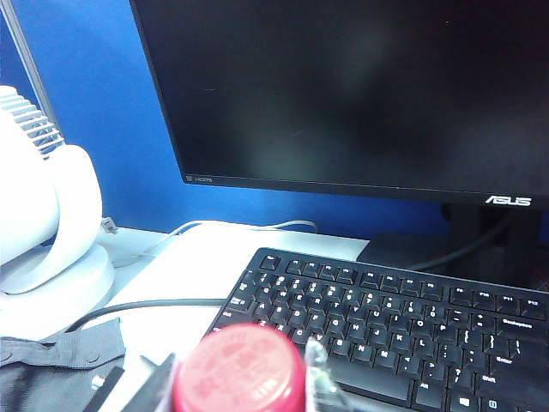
### how far r the fingers from the cap @ (238,367)
In m, please. Format: JSON
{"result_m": 0.003}

### How far does the hand need to go straight ahead to be even with the white fan @ (44,215)? In m, please. Format: JSON
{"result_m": 0.313}

### Test item: indicate whether the white fan @ (44,215) is located left or right of the gripper. Format: JSON
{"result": "left"}

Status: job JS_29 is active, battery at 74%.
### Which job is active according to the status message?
JS_29

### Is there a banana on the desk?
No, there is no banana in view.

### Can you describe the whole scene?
A white desk stands against a blue partition, with a black monitor and a black keyboard on the right. On the left are a white fan and some grey fabric, with cables running across the desk. A round red object is close to the camera at the bottom.

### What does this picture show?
It shows a desk with a black monitor, a black keyboard, a white fan and a round red object close to the camera.

